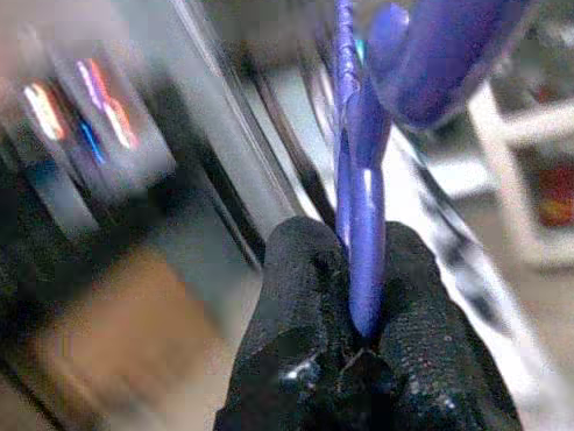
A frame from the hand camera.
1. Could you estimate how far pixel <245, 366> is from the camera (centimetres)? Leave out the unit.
6.3
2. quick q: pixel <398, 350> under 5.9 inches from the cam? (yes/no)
Yes.
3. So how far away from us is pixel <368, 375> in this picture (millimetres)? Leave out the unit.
61
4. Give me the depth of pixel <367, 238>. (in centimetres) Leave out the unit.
7.0
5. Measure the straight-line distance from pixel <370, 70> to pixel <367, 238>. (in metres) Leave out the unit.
0.025
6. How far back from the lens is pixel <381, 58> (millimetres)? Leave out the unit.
64
